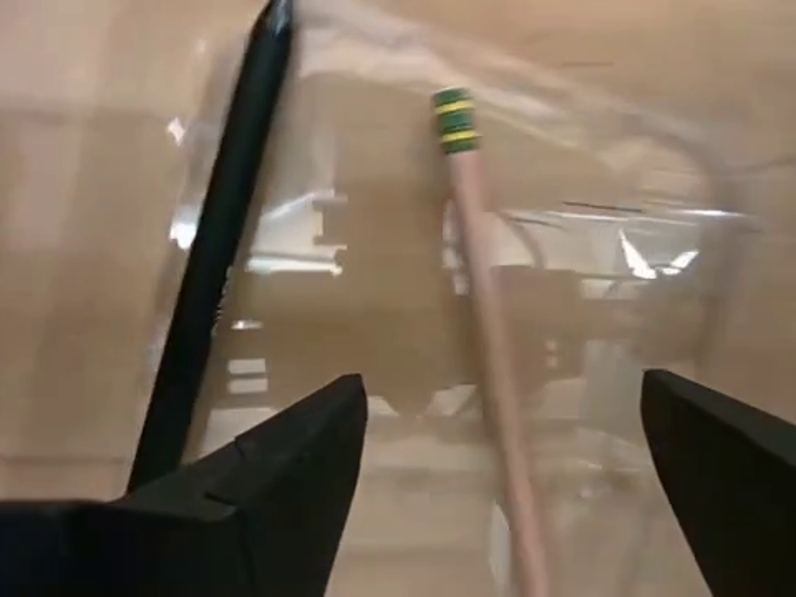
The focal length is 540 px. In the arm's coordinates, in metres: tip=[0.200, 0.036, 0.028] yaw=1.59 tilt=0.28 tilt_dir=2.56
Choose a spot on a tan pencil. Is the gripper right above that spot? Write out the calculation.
Tan pencil: at (498, 367)
Going straight down, the gripper lands at: (473, 354)
Gap right in the picture ≈ 0.007 m
Gap up in the picture ≈ -0.003 m
Picture right, in the arm's axes = (cos(yaw), sin(yaw)) = (cos(1.59), sin(1.59)) = (-0.019, 1.000)
Picture up, in the arm's axes = (-sin(yaw), cos(yaw)) = (-1.000, -0.019)
Move = gap right * picture right + gap up * picture up = 0.007 * (-0.019, 1.000) + (-0.003) * (-1.000, -0.019) = (0.003, 0.007) m
Goal = tip + move = (0.200, 0.036) + (0.003, 0.007) = (0.203, 0.043) m
Length of the move = sqrt(0.003^2 + 0.007^2) = 0.008 m
Lined up (within 0.02 m)? 0.008 < 0.02, so yes
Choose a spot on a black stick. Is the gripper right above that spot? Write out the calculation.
Black stick: at (216, 266)
Going straight down, the gripper lands at: (473, 354)
Gap right in the picture ≈ -0.066 m
Gap up in the picture ≈ 0.026 m
Picture right, in the arm's axes = (cos(yaw), sin(yaw)) = (cos(1.59), sin(1.59)) = (-0.019, 1.000)
Picture up, in the arm's axes = (-sin(yaw), cos(yaw)) = (-1.000, -0.019)
Move = gap right * picture right + gap up * picture up = -0.066 * (-0.019, 1.000) + 0.026 * (-1.000, -0.019) = (-0.025, -0.066) m
Goal = tip + move = (0.200, 0.036) + (-0.025, -0.066) = (0.175, -0.030) m
Length of the move = sqrt((-0.025)^2 + (-0.066)^2) = 0.071 m
Lined up (within 0.02 m)? 0.071 >= 0.02, so no
